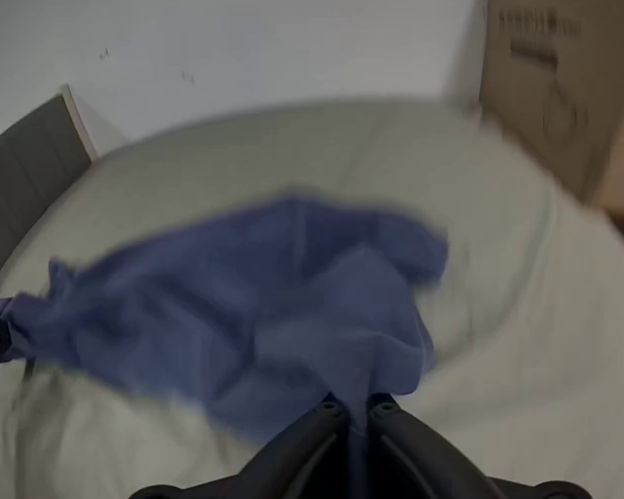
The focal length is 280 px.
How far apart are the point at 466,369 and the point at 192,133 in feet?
2.720

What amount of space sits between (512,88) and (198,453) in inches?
33.04

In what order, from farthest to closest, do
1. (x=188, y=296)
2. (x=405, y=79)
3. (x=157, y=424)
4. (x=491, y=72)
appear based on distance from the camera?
(x=405, y=79), (x=491, y=72), (x=188, y=296), (x=157, y=424)

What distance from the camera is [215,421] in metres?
0.176

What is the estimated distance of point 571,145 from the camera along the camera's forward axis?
315mm

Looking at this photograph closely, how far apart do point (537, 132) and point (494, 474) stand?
59.4cm

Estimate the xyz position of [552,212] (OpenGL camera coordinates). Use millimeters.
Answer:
(315, 58, -283)

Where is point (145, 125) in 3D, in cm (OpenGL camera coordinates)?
(-65.7, 48.4, -93.2)

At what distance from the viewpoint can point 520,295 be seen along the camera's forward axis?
0.209 meters

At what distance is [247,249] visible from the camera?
0.927ft

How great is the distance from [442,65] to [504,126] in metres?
0.324

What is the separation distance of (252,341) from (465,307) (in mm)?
177

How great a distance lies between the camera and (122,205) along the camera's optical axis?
0.489 metres

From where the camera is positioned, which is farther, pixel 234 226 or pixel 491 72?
pixel 491 72

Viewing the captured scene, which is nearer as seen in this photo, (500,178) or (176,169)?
(500,178)

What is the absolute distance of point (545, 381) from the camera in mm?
149

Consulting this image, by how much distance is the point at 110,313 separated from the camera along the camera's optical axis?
0.879 feet

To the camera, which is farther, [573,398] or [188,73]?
[188,73]

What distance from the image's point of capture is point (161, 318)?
0.796 ft

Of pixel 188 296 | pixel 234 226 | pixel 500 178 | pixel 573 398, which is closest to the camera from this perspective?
pixel 573 398

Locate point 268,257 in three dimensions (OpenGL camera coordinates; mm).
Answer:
(-41, -8, -267)

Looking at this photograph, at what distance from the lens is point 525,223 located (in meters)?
0.276

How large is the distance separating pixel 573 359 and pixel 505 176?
0.976 feet
